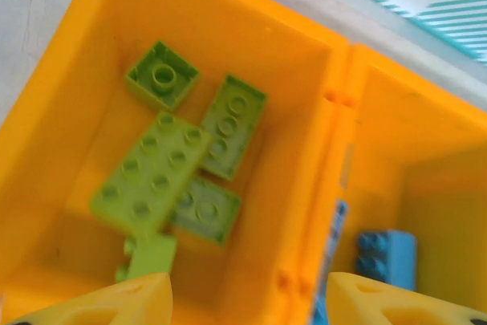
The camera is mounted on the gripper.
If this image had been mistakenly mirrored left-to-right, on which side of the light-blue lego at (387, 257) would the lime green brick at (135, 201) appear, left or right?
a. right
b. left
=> a
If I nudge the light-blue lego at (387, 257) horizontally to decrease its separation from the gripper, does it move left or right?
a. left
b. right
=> a
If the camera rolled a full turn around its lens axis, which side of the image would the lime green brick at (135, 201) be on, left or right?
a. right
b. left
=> b
